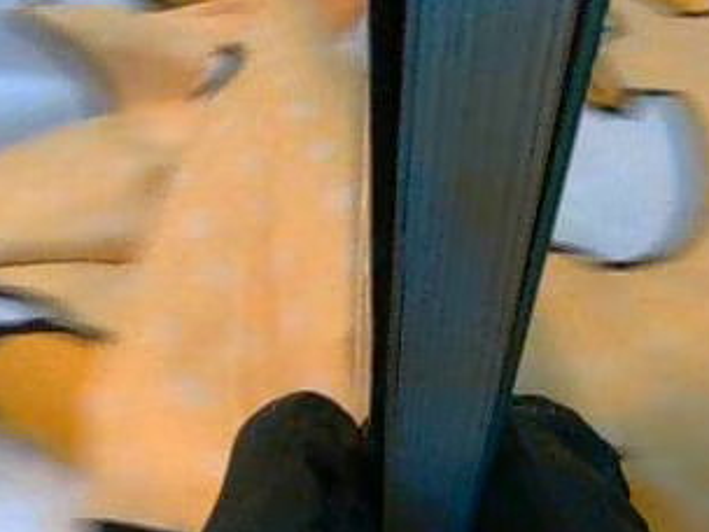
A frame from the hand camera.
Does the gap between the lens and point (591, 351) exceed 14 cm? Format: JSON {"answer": true}
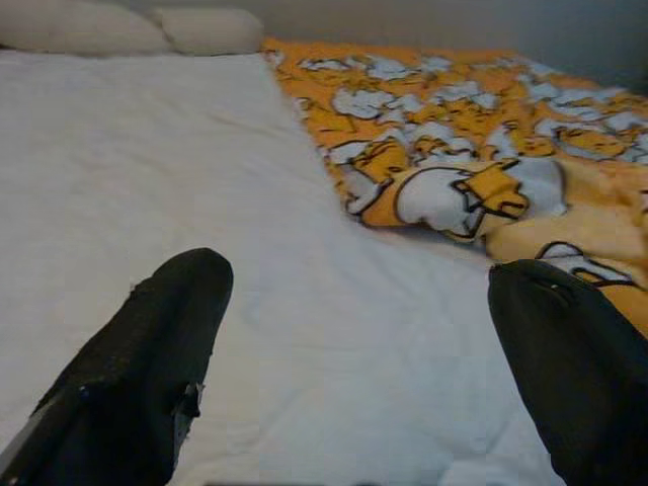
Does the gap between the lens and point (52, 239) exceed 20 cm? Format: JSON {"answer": true}
